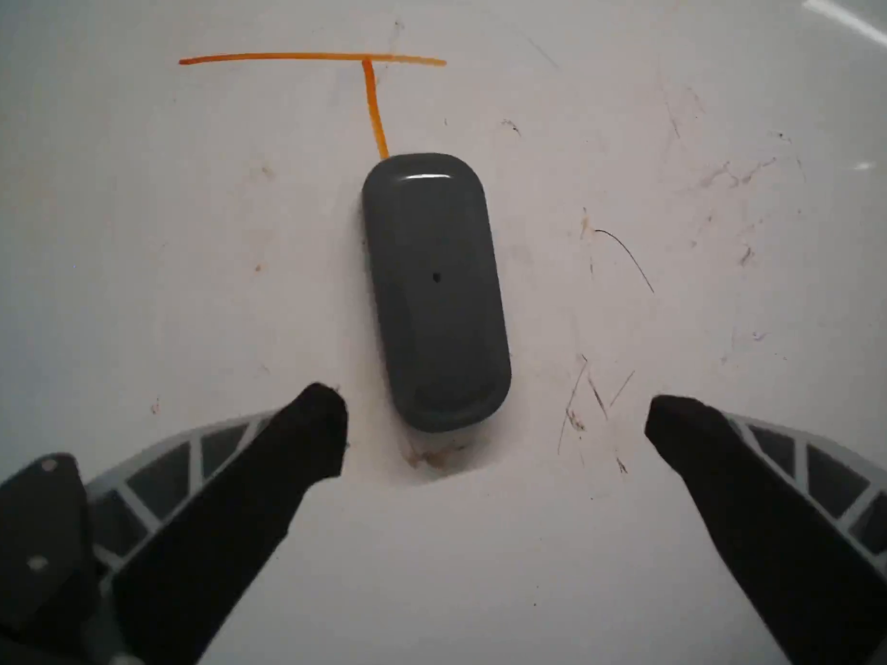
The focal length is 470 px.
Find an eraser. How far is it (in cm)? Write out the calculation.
Position in the image: (436, 289)
Opposite edges: (413, 153), (457, 431)
Size in pixels = √((457 - 413)² + (431 - 153)²) = 281 px
True size ≈ 12.6 cm
Distance = focal length · true size / size in pixels = 470 · 12.6 / 281 = 21.1 cm
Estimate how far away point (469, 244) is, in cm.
21.3
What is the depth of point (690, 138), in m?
0.324
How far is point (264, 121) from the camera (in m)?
0.198
